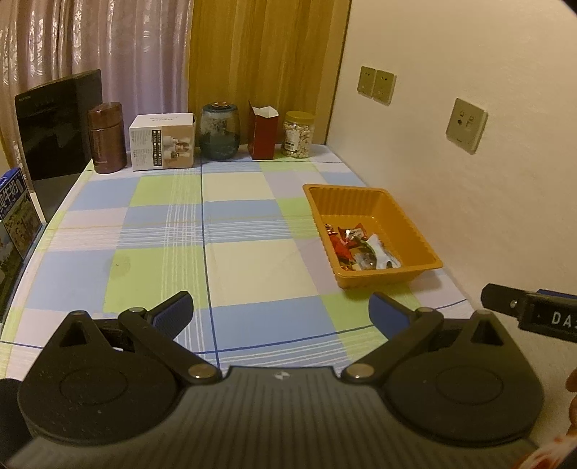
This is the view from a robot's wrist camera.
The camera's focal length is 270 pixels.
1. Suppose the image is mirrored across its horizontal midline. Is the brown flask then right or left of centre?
left
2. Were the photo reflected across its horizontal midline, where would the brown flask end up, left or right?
left
